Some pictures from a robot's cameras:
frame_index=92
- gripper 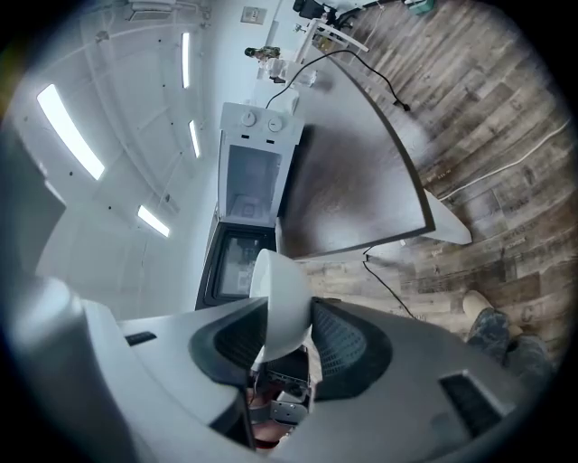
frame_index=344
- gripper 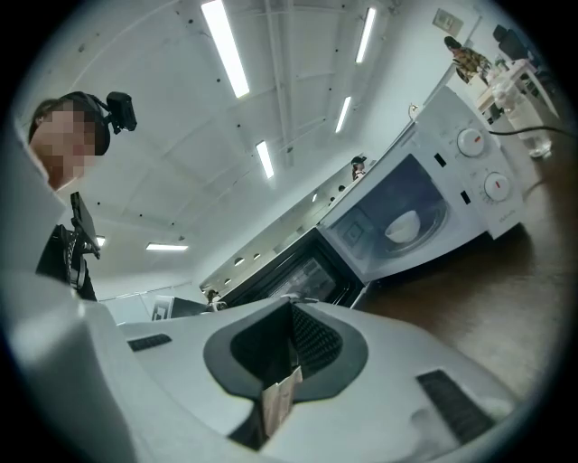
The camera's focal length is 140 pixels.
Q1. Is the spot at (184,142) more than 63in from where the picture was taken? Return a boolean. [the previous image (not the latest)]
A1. True

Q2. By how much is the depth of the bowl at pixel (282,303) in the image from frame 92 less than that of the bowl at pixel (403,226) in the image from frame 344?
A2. 7.0in

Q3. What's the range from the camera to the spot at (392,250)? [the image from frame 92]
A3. 30.2in

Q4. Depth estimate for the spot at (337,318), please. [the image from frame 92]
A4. 2.8in

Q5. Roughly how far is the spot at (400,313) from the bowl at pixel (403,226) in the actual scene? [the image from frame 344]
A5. 7.6in

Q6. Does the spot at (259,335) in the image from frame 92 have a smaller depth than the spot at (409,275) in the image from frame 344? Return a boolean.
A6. True

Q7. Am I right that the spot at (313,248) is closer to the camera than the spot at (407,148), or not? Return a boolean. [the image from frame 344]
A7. False

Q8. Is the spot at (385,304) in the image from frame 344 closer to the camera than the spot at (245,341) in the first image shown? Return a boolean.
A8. False

